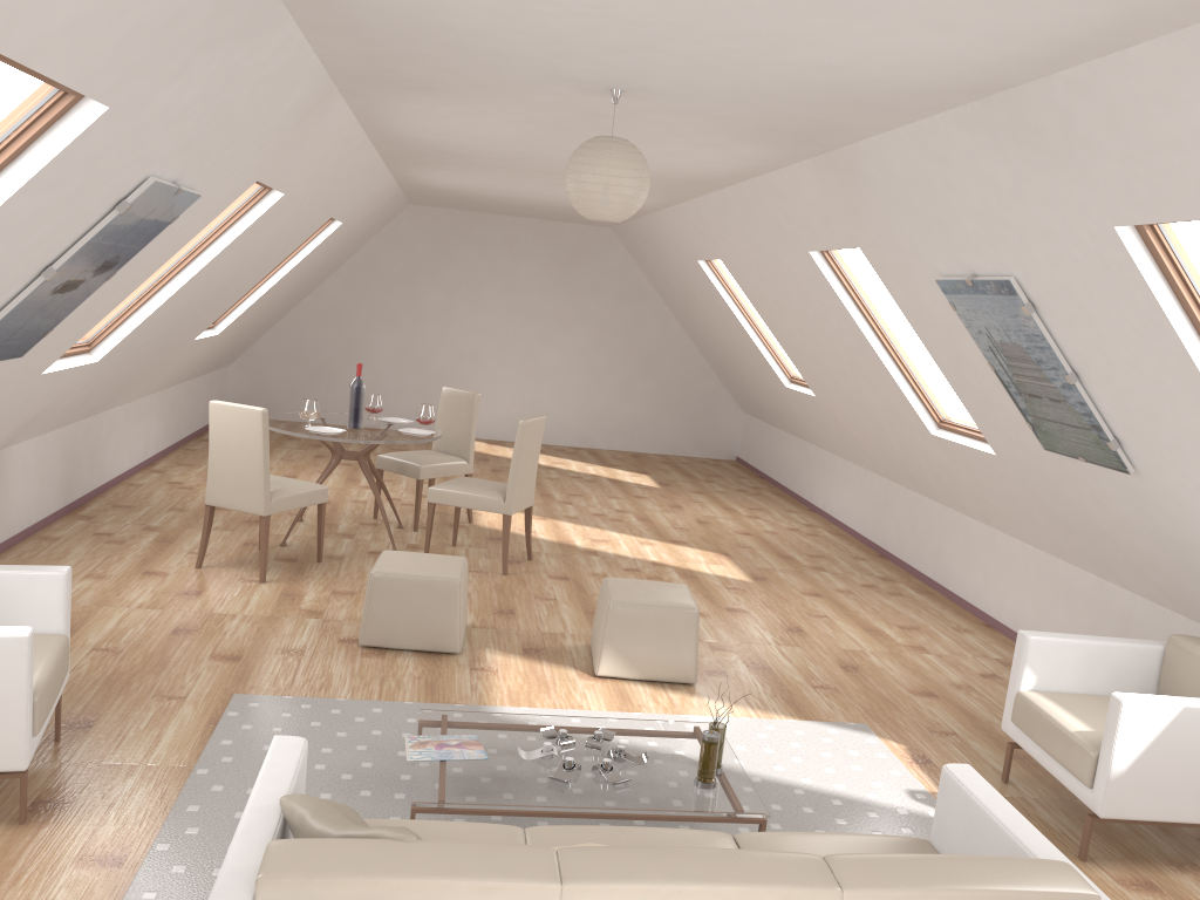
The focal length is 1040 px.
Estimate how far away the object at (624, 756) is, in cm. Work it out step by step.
Edges: (606, 753), (648, 757)
Actual size: about 15.0 cm
Apparent size = sqrt((648 - 606)^2 + (757 - 753)^2) = 42 px
Distance from the camera = focal length * actual size / apparent size = 1040 * 15.0 / 42 = 371.4 cm
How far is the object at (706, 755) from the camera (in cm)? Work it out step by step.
Edges: (711, 730), (705, 785)
Actual size: about 19.1 cm
Apparent size = sqrt((711 - 705)^2 + (785 - 730)^2) = 55 px
Distance from the camera = focal length * actual size / apparent size = 1040 * 19.1 / 55 = 361.2 cm
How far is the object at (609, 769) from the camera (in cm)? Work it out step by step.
Edges: (601, 758), (625, 783)
Actual size: about 11.9 cm
Apparent size = sqrt((625 - 601)^2 + (783 - 758)^2) = 35 px
Distance from the camera = focal length * actual size / apparent size = 1040 * 11.9 / 35 = 353.6 cm
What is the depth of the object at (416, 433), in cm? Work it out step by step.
Edges: (397, 430), (436, 434)
Actual size: about 26.4 cm
Apparent size = sqrt((436 - 397)^2 + (434 - 430)^2) = 39 px
Distance from the camera = focal length * actual size / apparent size = 1040 * 26.4 / 39 = 704.0 cm
